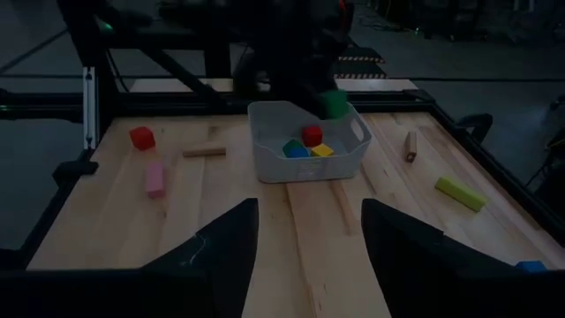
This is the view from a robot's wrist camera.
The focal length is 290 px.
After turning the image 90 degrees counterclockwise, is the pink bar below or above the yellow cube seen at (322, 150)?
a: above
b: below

b: below

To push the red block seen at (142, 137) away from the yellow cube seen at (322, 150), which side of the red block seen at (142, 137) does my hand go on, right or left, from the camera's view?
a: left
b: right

b: right

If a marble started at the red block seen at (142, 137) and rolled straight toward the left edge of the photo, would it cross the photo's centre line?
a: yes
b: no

b: no

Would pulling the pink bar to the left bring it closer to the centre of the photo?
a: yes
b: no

b: no

